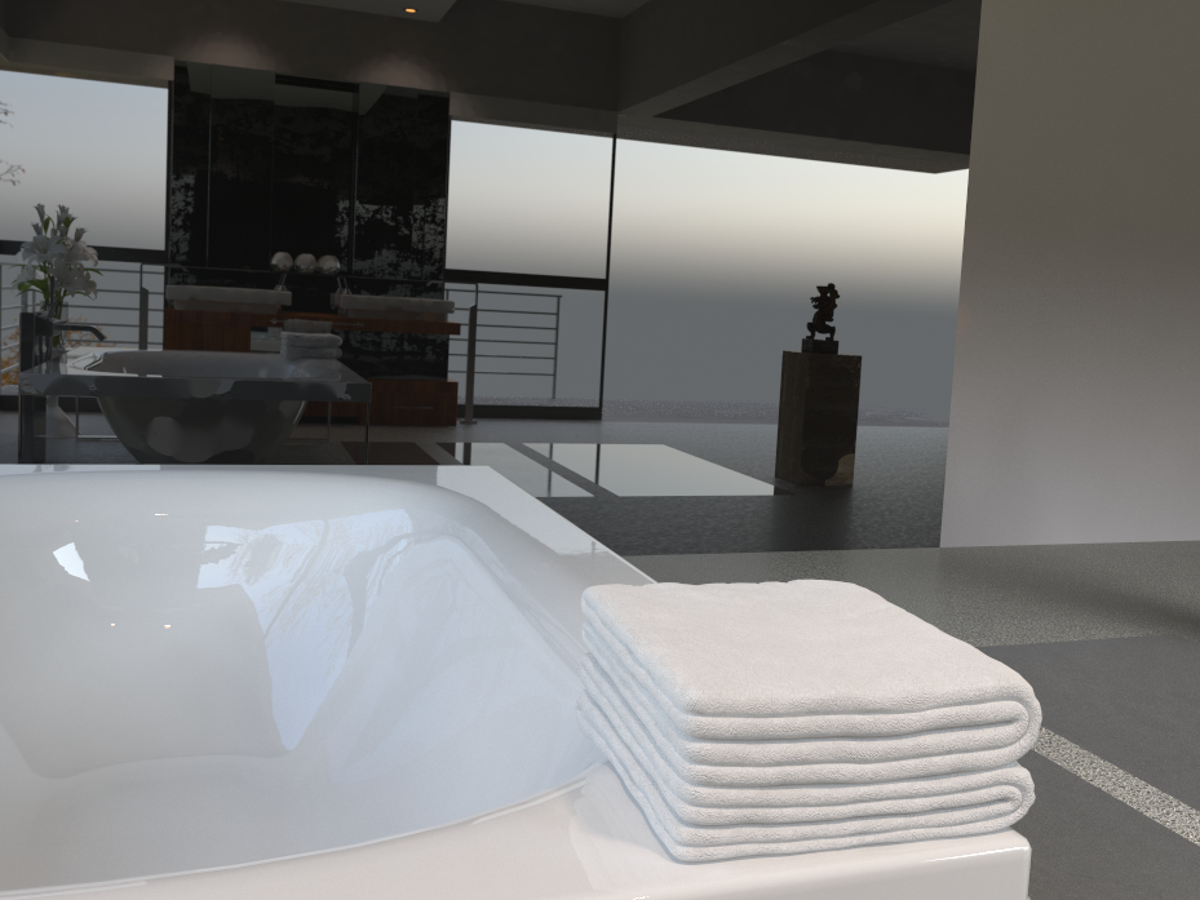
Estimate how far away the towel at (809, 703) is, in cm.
100.7
